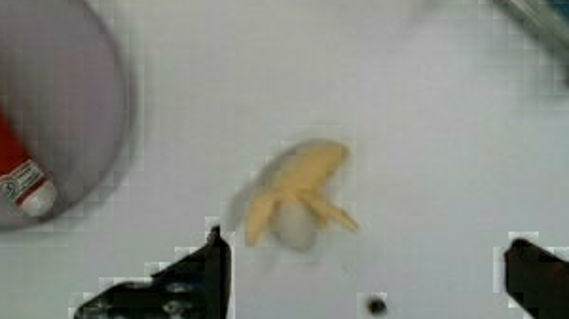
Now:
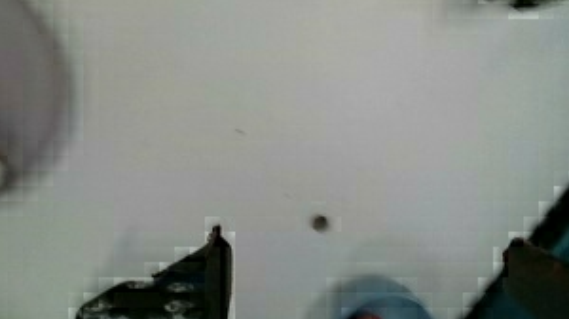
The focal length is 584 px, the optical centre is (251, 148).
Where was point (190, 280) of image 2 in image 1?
on the gripper
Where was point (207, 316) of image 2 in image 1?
on the gripper
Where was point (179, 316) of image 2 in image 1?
on the gripper
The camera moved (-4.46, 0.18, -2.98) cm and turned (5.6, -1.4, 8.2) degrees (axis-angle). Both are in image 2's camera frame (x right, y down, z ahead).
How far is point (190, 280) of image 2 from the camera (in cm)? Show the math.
Match in image 1: it moves with the camera, so can't triangulate
Depth ≈ 12.6 cm
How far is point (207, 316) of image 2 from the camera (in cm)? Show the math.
Match in image 1: it moves with the camera, so can't triangulate
Depth ≈ 11.1 cm
